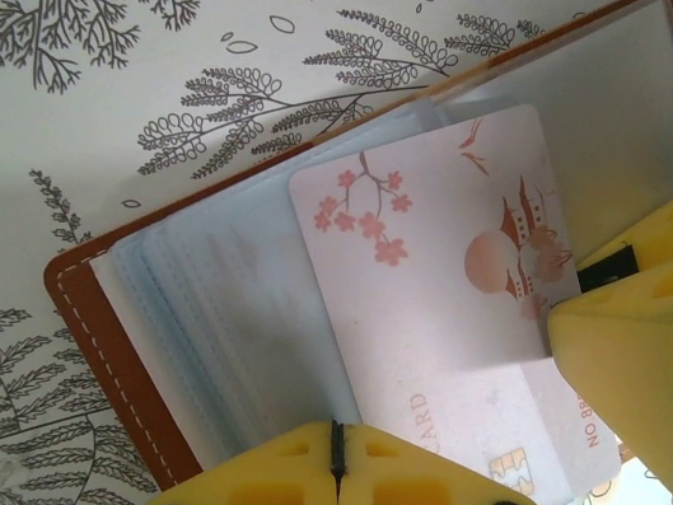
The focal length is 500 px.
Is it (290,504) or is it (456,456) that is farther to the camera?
(456,456)

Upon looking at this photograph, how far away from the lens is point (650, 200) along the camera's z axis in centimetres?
12.5

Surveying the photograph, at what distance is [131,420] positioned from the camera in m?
0.10

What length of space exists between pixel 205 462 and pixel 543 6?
0.13m

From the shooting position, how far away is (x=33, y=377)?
0.09 m

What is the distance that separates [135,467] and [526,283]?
0.09m

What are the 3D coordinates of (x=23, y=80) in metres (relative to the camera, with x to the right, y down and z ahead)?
(-0.059, -0.033, 0.093)

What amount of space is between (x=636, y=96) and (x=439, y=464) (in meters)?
0.10

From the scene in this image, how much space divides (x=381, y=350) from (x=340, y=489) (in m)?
0.03

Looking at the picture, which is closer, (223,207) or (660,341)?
(660,341)

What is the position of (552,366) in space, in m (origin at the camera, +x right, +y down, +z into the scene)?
(0.046, 0.025, 0.106)

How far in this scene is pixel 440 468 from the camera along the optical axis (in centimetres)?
7.2

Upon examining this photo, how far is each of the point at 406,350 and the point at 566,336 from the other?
0.101 feet

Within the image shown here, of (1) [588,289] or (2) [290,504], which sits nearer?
(2) [290,504]

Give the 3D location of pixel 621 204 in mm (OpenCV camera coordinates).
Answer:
(70, -12, 123)

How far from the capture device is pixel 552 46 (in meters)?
0.12

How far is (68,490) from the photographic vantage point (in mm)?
95

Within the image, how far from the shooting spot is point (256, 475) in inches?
2.76

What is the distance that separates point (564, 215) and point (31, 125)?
4.54 inches

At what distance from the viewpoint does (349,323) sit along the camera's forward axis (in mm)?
95

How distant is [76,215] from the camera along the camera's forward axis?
0.10 m
